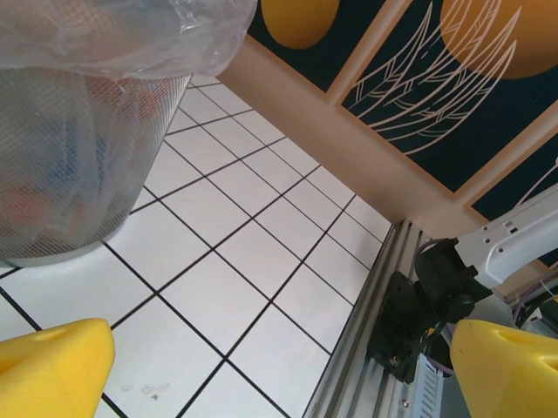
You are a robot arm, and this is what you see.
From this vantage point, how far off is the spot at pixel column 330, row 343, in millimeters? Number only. 436
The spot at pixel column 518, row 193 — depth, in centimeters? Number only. 67.3
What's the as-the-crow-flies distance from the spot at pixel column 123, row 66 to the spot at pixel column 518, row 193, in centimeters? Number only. 73.9
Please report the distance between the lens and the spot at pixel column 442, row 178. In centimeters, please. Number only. 72.5
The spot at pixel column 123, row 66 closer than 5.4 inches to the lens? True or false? False.
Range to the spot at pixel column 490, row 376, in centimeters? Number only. 7.9
